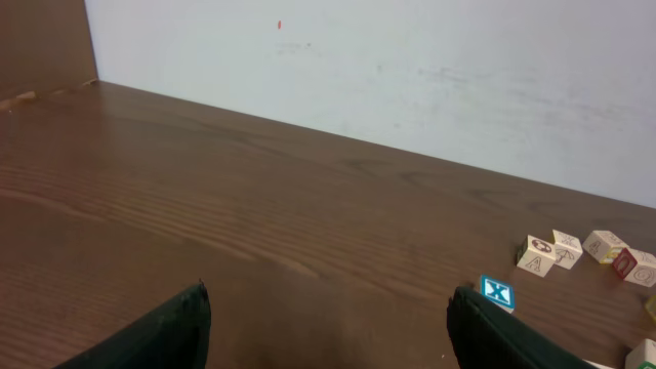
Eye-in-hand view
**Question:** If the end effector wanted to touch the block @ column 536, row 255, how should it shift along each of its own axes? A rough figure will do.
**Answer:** 23 centimetres right, 16 centimetres down, 23 centimetres forward.

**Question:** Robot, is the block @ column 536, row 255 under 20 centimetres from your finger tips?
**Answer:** No.

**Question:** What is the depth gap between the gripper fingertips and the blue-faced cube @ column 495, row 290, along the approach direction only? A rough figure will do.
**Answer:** 16 centimetres.

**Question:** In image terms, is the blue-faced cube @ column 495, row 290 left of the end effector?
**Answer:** No.

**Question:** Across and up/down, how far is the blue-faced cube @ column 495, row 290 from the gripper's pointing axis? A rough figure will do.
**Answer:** 15 centimetres right, 15 centimetres down.

